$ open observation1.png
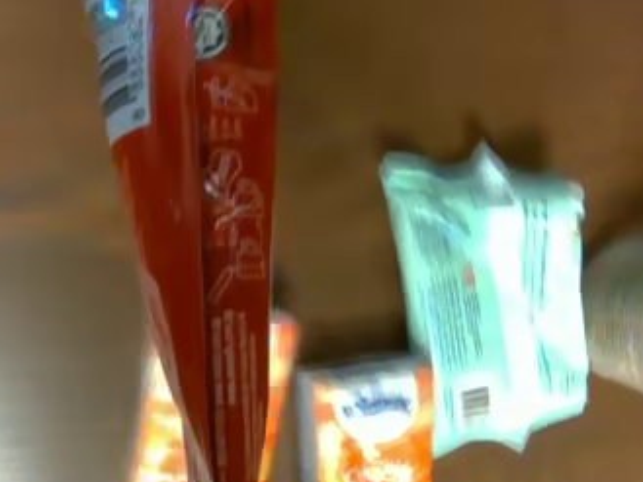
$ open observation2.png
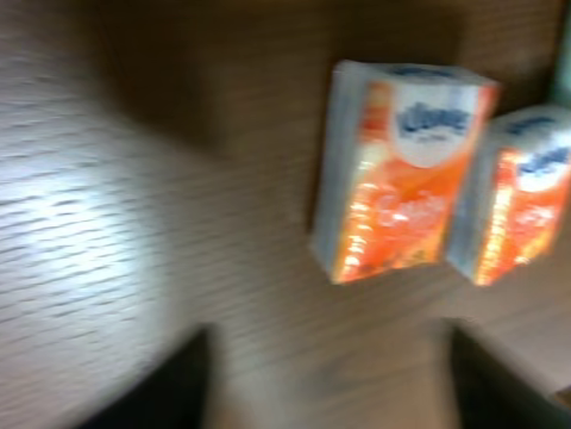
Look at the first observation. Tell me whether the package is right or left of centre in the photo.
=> right
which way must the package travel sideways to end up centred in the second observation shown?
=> left
